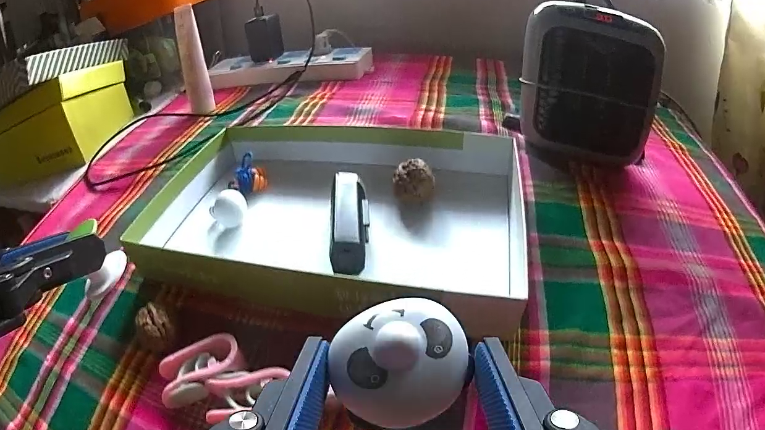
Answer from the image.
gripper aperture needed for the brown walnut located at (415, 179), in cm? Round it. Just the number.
3
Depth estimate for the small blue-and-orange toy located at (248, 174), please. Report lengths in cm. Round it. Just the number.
27
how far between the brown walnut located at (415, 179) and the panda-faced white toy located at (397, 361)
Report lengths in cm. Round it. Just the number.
16
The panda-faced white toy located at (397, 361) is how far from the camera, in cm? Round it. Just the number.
11
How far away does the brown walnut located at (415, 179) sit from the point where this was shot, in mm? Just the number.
242
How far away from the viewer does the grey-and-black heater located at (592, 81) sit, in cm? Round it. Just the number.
24
